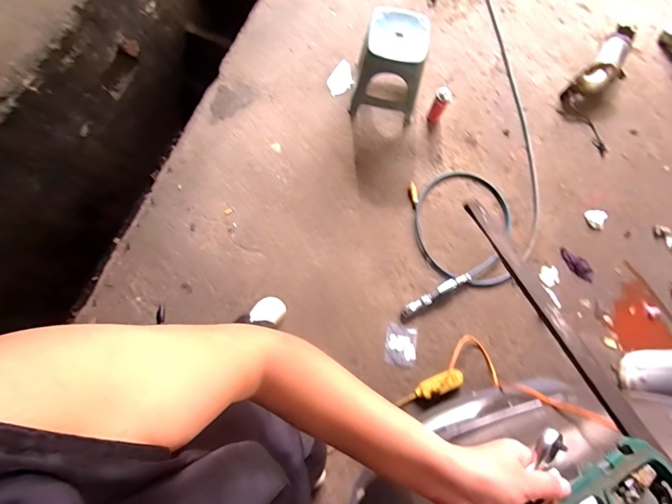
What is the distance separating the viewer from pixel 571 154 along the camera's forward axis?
5.425ft

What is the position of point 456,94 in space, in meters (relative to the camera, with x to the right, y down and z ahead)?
(0.574, -0.751, 1.721)

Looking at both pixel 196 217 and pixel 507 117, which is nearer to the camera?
pixel 196 217

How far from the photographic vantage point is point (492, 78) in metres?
1.746

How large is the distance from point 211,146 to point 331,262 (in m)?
0.782

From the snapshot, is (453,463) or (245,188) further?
(245,188)

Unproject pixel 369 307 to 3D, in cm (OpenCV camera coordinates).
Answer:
(13.9, 23.0, 148.7)

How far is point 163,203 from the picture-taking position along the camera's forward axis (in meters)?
1.533

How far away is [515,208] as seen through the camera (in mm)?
1574

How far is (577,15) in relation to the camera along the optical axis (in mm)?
1865

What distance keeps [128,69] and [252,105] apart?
116.6 centimetres

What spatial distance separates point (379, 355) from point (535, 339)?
0.614 meters

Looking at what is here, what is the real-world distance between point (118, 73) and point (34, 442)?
2.663m

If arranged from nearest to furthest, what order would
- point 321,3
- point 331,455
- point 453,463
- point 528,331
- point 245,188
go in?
point 453,463 → point 331,455 → point 528,331 → point 245,188 → point 321,3

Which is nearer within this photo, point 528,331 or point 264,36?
point 528,331

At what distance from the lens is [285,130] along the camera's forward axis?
5.431ft

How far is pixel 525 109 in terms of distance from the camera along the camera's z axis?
171.4 centimetres

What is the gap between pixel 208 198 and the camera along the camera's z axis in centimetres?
155.9

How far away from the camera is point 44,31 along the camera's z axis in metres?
1.729

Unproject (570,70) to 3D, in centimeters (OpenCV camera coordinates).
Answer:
(114.9, -88.8, 176.4)

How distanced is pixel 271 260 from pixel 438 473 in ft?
4.204

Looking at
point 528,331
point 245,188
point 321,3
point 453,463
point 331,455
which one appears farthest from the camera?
point 321,3

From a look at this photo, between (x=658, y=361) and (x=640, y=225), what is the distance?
60.0cm
